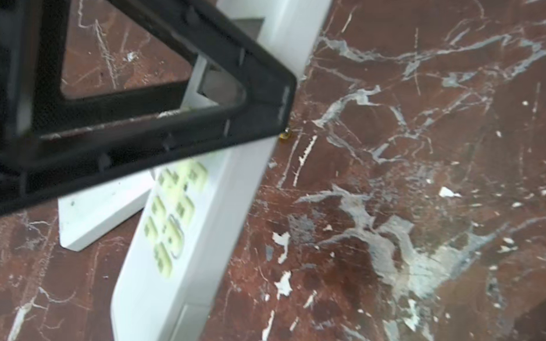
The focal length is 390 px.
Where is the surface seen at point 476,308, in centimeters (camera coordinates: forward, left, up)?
(17.7, -8.8, -5.6)

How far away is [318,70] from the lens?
0.260 metres

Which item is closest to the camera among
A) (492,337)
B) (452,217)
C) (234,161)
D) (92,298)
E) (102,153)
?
(102,153)

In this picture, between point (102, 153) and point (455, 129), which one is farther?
point (455, 129)

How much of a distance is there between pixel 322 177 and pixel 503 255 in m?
0.094

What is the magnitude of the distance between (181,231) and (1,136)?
52 millimetres

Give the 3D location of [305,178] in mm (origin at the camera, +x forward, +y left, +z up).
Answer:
(235, -18, -4)

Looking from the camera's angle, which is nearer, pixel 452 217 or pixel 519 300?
pixel 519 300

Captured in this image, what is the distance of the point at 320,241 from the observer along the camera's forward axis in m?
0.216

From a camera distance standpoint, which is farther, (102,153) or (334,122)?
(334,122)

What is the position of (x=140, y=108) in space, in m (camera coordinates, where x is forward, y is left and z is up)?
(0.144, 0.050, 0.022)

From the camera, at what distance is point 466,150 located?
203 millimetres

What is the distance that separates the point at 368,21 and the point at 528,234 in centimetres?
14.9

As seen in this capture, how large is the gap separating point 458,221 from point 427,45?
0.099 m

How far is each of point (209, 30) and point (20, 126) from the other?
4.3 cm

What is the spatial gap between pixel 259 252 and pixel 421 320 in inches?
3.57

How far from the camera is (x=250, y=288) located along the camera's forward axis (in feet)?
0.732

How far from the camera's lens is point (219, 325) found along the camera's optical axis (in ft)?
0.730

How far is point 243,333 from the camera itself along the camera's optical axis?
0.215 m

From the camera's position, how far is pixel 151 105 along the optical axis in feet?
0.476

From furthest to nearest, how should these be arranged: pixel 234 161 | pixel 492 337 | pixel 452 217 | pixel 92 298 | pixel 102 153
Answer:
pixel 92 298 → pixel 452 217 → pixel 492 337 → pixel 234 161 → pixel 102 153

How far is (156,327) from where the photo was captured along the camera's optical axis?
0.105 metres

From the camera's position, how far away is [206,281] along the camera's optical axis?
4.14 inches
